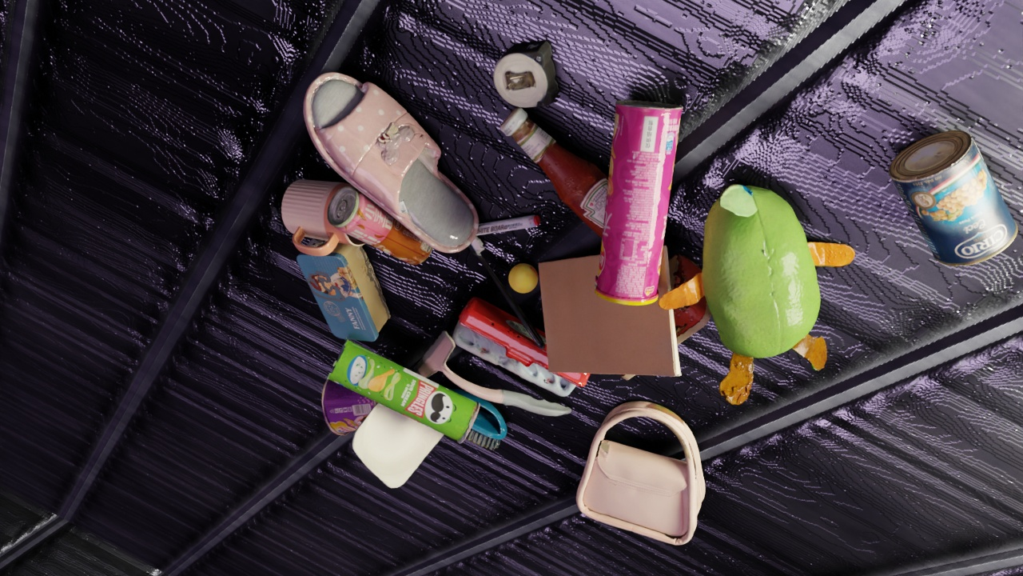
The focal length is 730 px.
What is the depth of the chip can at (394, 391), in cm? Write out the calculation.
Edge pixels: (336, 360), (471, 425)
Actual span across the view ≈ 23.5 cm
Apparent span = √((471 - 336)² + (425 - 360)²) = 150 px
Distance = focal length · actual span / apparent span = 730 · 23.5 / 150 = 114.4 cm
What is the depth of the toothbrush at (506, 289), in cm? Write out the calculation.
Edge pixels: (473, 240), (541, 348)
Actual span across the view ≈ 17.4 cm
Apparent span = √((541 - 473)² + (348 - 240)²) = 128 px
Distance = focal length · actual span / apparent span = 730 · 17.4 / 128 = 99.2 cm
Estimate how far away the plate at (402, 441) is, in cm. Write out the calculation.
Edge pixels: (431, 428), (385, 485)
Actual span across the view ≈ 12.4 cm
Apparent span = √((431 - 385)² + (485 - 428)²) = 73 px
Distance = focal length · actual span / apparent span = 730 · 12.4 / 73 = 124.0 cm
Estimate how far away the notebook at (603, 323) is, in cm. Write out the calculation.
Edge pixels: (543, 317), (674, 317)
Actual span across the view ≈ 16.3 cm
Apparent span = 674 - 543 = 131 px
Distance = focal length · actual span / apparent span = 730 · 16.3 / 131 = 90.8 cm
